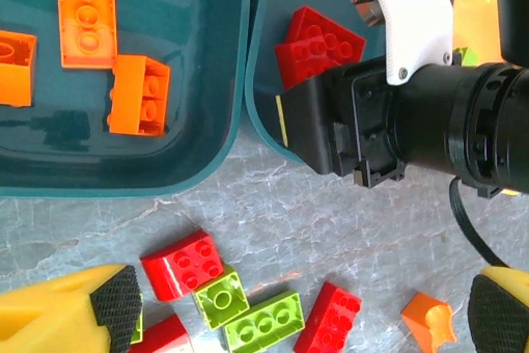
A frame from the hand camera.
With sorted(objs, key=lambda o: -o.x), would the red lego at (185, 265) appear before or after a detection at the image's centre column? Answer: After.
Which way would you flick the red lego at (185, 265), right or left from the camera's view, to shrink its gap to the lime rectangular brick at (270, 322)? Answer: Right.
